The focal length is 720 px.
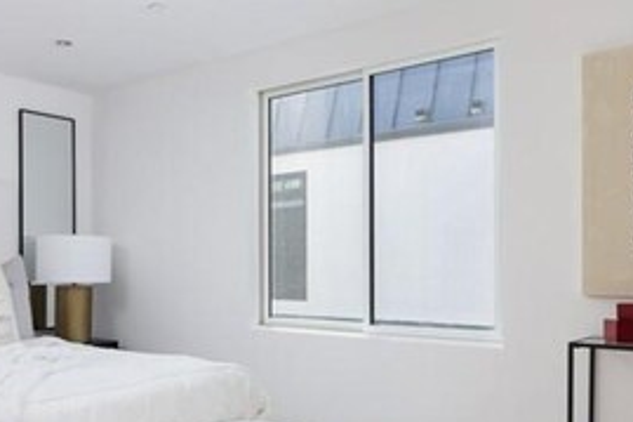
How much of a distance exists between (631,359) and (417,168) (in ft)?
4.49

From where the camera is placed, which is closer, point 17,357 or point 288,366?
point 17,357

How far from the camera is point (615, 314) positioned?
320 cm

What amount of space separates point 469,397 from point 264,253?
146cm

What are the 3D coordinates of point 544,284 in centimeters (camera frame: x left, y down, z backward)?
(-99, 34, -341)

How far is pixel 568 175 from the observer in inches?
133

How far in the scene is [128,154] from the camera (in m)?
4.94

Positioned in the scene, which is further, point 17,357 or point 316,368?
point 316,368

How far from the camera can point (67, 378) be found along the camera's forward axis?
2.64 metres

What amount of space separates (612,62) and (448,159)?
0.86m

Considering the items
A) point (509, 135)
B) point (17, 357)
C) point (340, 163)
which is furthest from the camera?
point (340, 163)

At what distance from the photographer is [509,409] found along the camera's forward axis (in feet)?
11.3

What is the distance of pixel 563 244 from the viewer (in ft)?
11.1

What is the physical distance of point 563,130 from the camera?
3417mm

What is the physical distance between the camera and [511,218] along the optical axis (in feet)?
11.6

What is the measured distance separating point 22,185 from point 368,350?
2.51m

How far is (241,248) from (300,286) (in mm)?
426

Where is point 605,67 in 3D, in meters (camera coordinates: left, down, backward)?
(-1.16, -0.58, -3.30)

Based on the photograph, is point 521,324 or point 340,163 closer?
point 521,324

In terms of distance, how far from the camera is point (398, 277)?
3976 mm

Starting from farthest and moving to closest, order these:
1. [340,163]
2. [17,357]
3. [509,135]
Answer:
[340,163] > [509,135] > [17,357]

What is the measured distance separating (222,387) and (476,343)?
130 centimetres

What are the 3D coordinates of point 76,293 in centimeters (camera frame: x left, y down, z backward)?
(155, 53, -442)
